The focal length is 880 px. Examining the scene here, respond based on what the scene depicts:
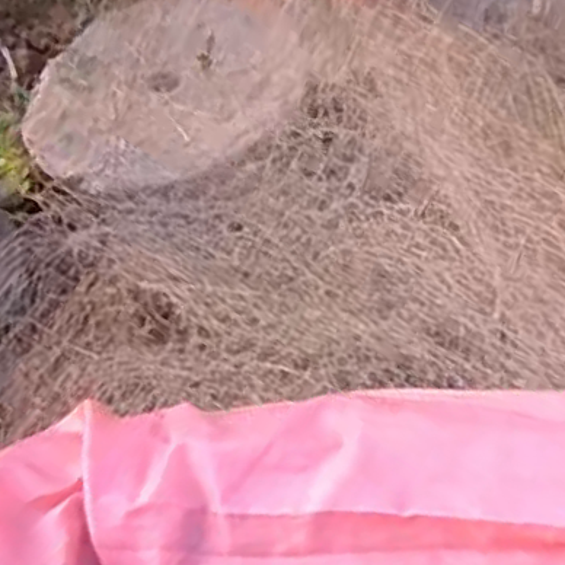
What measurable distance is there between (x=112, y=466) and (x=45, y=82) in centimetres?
97.9

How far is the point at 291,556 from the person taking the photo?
0.200m

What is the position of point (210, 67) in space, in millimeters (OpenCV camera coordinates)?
(-86, -260, 1070)

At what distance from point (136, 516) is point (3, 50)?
4.481ft

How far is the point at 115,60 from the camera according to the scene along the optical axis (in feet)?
3.528

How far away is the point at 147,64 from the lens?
3.589 feet

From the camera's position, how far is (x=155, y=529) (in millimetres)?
206

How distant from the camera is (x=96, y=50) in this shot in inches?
43.60

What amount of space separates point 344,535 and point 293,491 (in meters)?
0.016

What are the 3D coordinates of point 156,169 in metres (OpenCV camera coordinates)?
(-0.146, -0.132, 1.039)

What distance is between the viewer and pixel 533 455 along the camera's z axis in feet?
0.626

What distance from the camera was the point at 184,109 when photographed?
3.495 feet

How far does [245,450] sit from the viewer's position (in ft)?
0.692

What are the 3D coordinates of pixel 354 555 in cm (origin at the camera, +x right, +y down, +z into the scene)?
(1.6, 6.0, 19.6)

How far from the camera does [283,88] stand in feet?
3.286
